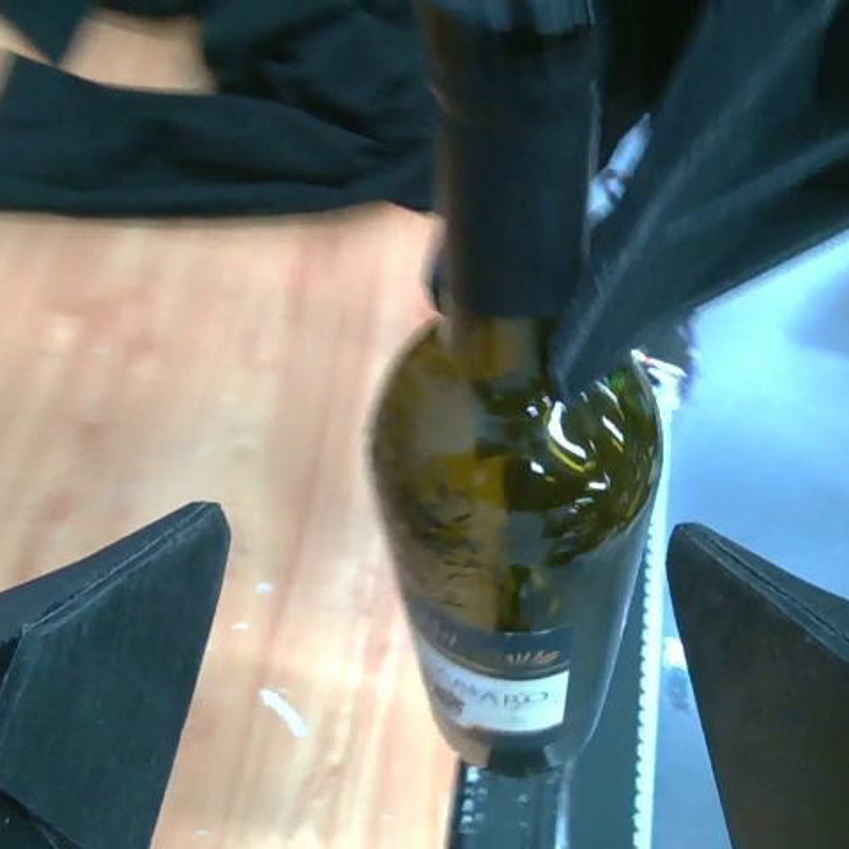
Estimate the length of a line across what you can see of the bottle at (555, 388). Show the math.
True span: about 6.2 cm
Edges: (382, 388), (650, 388)
Span in pixels = 650 - 382 = 268 px
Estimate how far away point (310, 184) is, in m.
0.539
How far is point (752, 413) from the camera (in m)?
0.648
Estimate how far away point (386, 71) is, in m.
0.543
